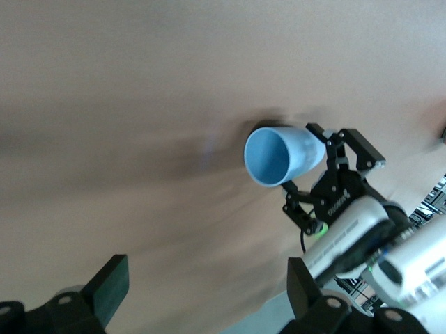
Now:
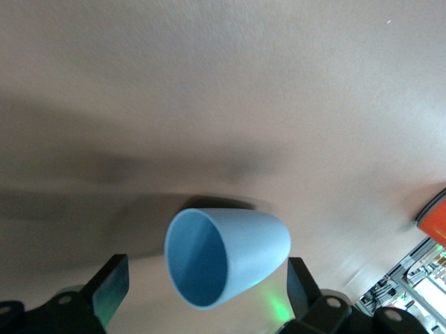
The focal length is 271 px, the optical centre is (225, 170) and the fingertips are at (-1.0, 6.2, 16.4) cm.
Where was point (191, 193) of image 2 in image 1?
[257, 118]
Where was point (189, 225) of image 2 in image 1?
[258, 138]
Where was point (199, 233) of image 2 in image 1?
[265, 144]
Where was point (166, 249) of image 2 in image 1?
[245, 155]
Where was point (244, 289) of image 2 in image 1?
[296, 176]
